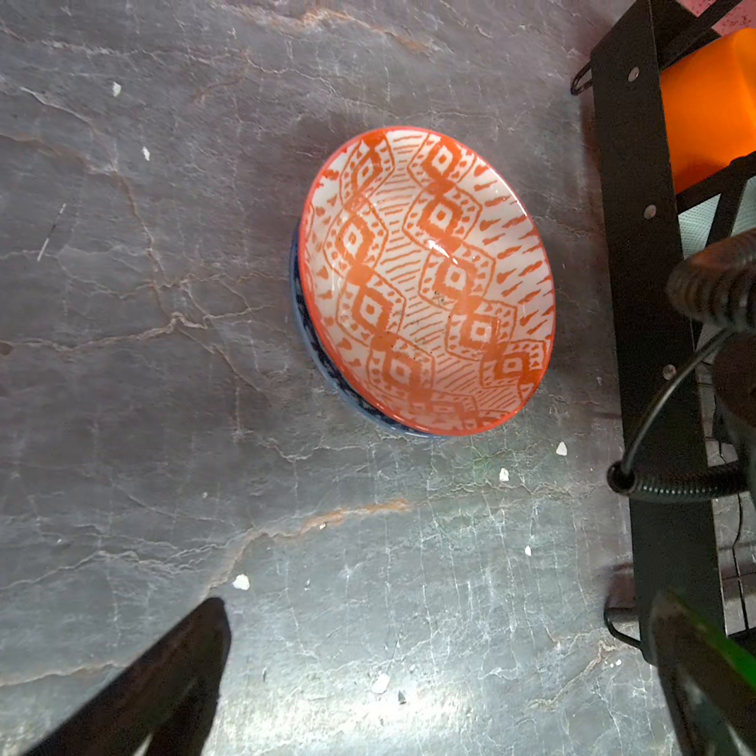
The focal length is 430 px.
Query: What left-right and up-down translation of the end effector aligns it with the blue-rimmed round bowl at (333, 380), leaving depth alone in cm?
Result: It needs 3.7cm left and 1.7cm up.
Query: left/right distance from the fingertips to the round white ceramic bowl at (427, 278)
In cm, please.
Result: Around 0.4cm left.
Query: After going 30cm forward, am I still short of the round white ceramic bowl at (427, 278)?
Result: no
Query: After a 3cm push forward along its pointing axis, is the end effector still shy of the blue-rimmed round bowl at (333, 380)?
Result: yes
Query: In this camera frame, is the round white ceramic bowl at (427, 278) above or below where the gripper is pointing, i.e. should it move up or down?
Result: Up, in its own frame.
